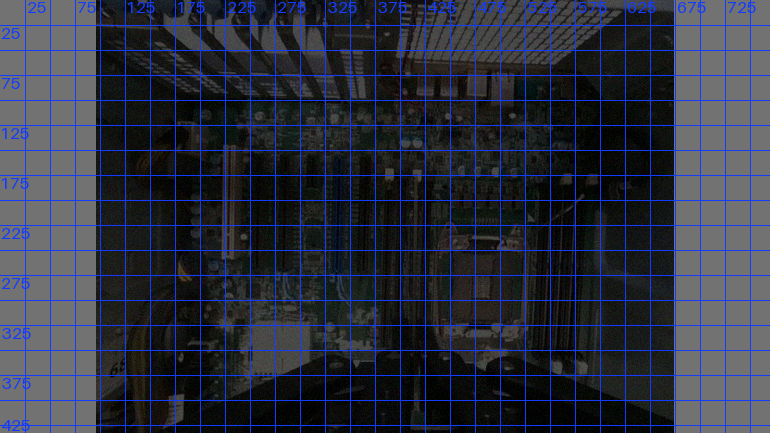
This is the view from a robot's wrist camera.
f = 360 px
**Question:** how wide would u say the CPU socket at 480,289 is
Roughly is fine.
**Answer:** 8 cm

